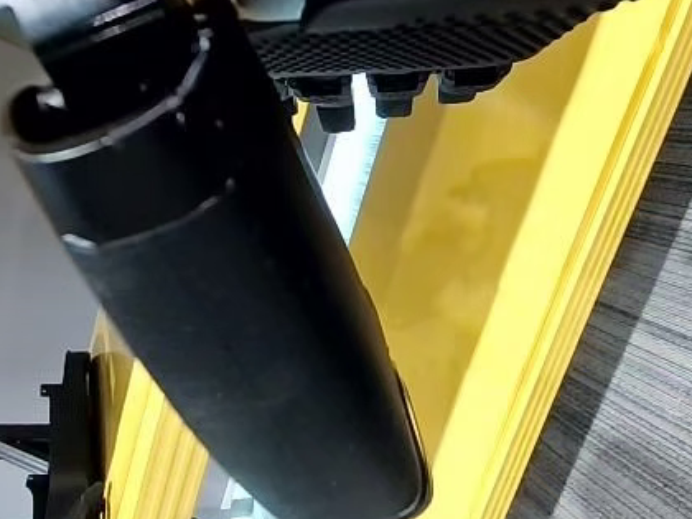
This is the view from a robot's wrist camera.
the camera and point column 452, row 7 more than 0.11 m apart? No.
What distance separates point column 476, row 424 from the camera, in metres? The depth is 0.588 m.
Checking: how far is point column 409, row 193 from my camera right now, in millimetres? About 767 mm from the camera.
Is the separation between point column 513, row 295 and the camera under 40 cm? No.
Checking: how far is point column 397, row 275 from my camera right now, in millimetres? Approximately 759 mm.
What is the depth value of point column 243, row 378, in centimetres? Its depth is about 7.2 cm.
